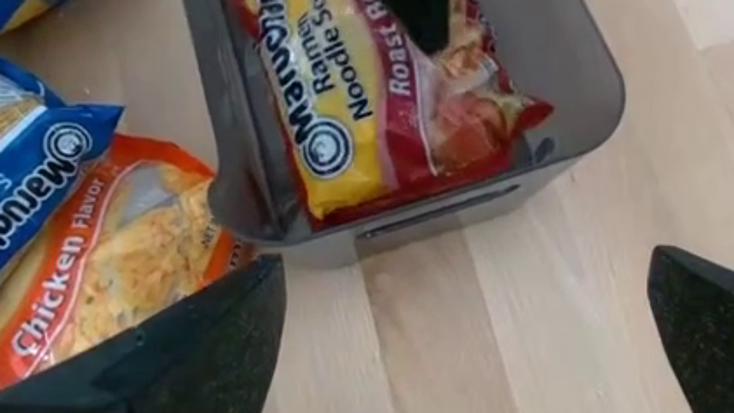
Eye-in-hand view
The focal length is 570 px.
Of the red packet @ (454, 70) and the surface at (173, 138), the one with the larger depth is the surface at (173, 138).
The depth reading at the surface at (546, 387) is 229 millimetres.
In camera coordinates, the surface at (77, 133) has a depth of 208 millimetres.
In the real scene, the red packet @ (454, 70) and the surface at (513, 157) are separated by 43 millimetres, point to point.
